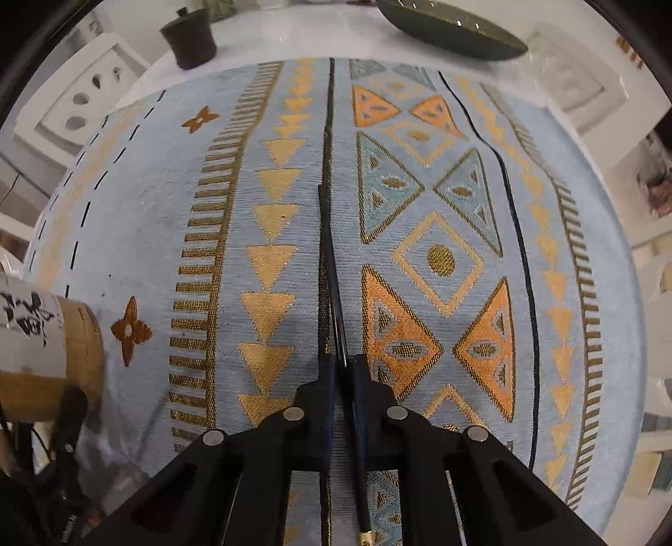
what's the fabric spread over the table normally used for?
covering and protecting a table
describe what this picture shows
A wrist camera view of a black gripper over a table with a blue cloth patterned in gold and orange shapes, with white chairs around it and a dark dish at the far end.
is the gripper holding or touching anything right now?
Yes, it has a thin black stick between its fingers.
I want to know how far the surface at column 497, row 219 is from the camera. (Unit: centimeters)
Around 14.7 centimeters
